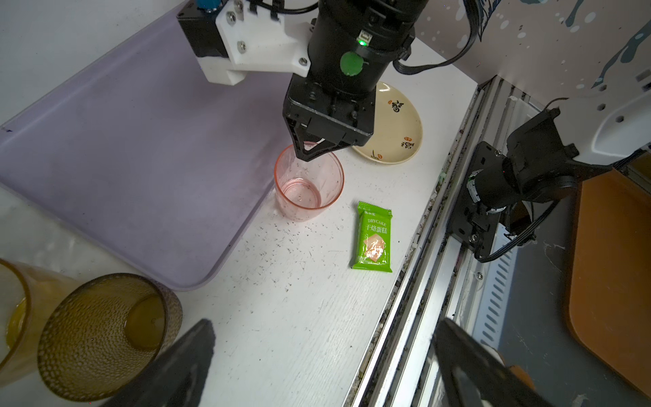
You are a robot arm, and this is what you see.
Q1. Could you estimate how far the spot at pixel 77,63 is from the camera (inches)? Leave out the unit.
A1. 11.6

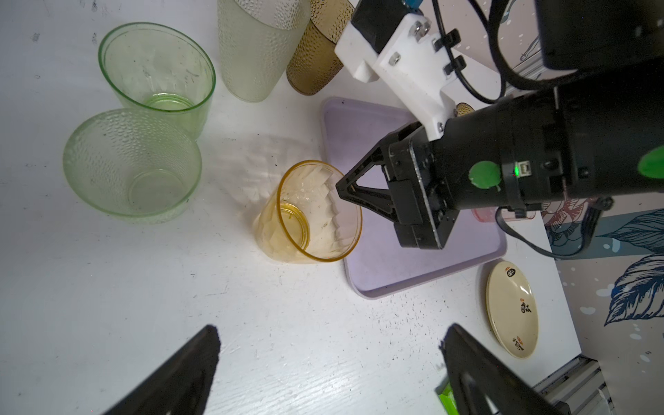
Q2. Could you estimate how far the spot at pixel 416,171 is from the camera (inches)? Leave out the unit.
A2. 5.0

